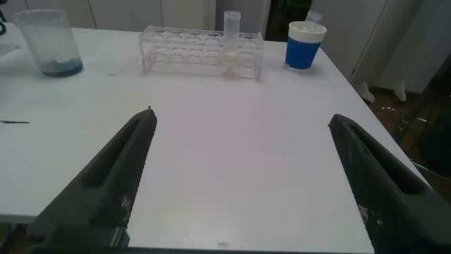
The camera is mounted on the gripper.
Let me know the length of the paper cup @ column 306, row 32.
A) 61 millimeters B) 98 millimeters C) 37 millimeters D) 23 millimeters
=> B
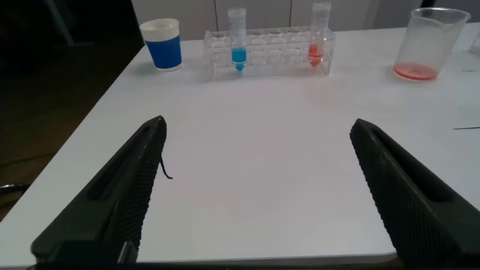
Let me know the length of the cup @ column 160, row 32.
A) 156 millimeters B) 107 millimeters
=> B
